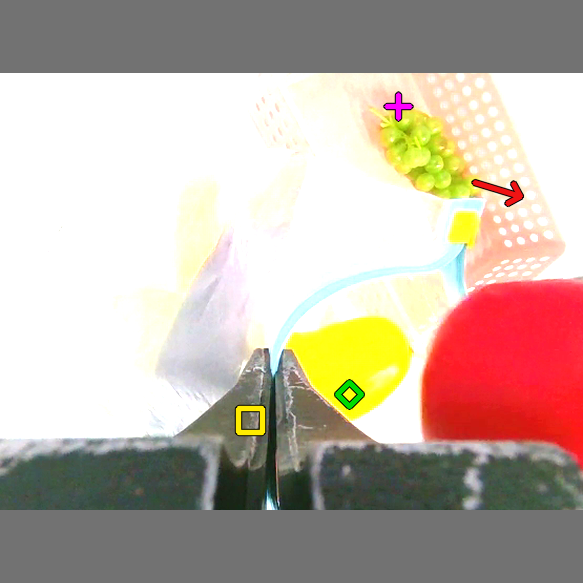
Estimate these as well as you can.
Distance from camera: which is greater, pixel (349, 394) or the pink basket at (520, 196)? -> the pink basket at (520, 196)
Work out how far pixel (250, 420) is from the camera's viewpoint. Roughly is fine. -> roughly 3 inches
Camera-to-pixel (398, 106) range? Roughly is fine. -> roughly 19 inches
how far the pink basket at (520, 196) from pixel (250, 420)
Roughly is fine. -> roughly 18 inches
